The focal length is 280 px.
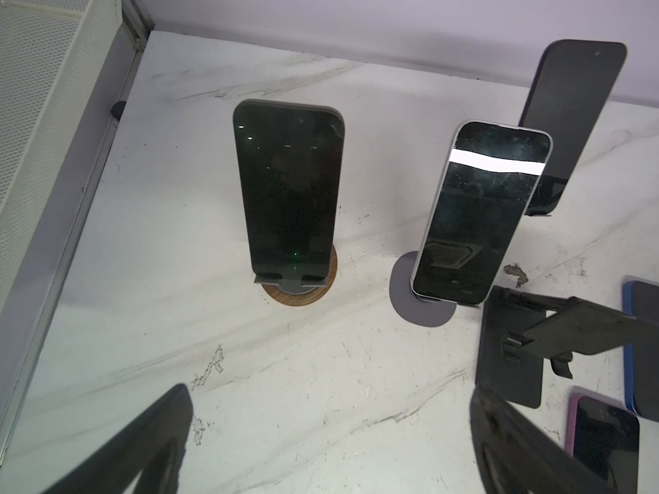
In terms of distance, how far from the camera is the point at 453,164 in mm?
215

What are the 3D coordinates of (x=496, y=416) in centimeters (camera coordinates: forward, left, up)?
(8.3, -5.0, -4.7)

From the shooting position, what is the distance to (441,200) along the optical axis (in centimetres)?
22.8

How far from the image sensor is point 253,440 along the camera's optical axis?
0.947 feet

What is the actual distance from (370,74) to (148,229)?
0.36 metres

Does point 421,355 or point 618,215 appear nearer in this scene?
point 421,355

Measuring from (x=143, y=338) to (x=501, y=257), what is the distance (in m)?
0.37

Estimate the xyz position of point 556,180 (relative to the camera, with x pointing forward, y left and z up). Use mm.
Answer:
(281, -232, 63)

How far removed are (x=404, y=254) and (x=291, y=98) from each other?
9.97 inches

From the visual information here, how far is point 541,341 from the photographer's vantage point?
10.34 inches

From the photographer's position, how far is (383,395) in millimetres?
304

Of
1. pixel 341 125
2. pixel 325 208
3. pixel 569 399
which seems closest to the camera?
pixel 341 125

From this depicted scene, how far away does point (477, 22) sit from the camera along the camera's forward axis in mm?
375

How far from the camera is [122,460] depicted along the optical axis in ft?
0.21

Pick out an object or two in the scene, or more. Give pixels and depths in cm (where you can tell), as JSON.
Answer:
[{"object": "wood-rimmed stand", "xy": [300, 292]}, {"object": "phone", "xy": [287, 187], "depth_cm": 20.4}]

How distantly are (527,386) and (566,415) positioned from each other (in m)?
0.06

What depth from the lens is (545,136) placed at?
200 mm

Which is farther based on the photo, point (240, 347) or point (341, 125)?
point (240, 347)
